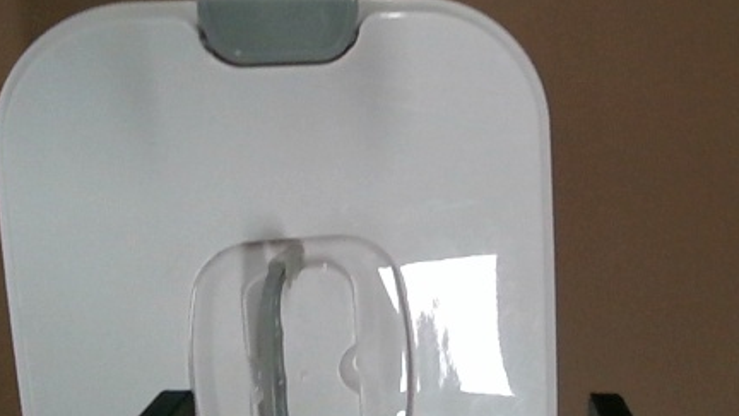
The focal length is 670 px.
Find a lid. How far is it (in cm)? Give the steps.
Location: (312, 243)
Endpoints: (11, 299), (551, 286)
Size in the image = sqrt((551 - 11)^2 + (299 - 286)^2) = 540 px
Actual size: about 23.5 cm
Depth = focal length * actual size / size in the image = 670 * 23.5 / 540 = 29.2 cm
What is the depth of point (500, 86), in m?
0.295
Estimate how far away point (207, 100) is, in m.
0.272
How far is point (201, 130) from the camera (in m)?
0.274
